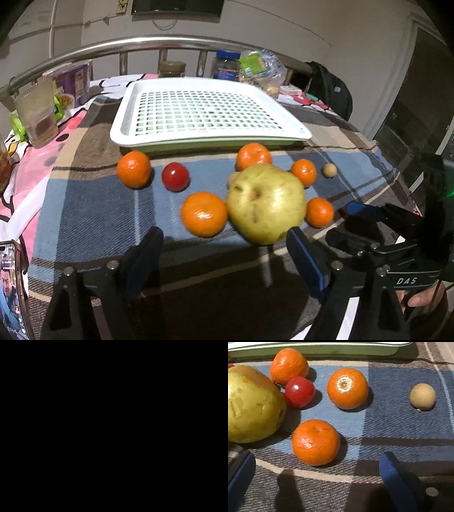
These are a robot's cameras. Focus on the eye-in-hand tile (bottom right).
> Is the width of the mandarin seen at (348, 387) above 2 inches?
No
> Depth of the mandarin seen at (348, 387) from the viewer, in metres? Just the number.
0.161
